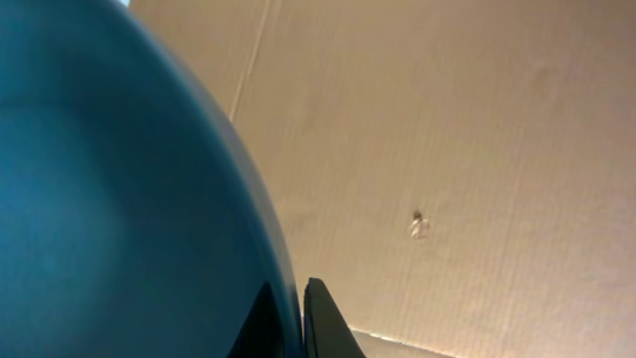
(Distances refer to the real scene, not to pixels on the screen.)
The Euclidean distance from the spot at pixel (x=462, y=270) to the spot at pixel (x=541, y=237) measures 0.074 m.
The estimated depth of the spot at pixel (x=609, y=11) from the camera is 0.343 m.
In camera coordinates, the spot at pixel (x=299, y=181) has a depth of 0.361 m.
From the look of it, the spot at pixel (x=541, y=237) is 0.347 m from the camera.
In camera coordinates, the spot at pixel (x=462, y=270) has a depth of 0.352 m.
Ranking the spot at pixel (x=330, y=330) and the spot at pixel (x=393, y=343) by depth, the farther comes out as the spot at pixel (x=393, y=343).
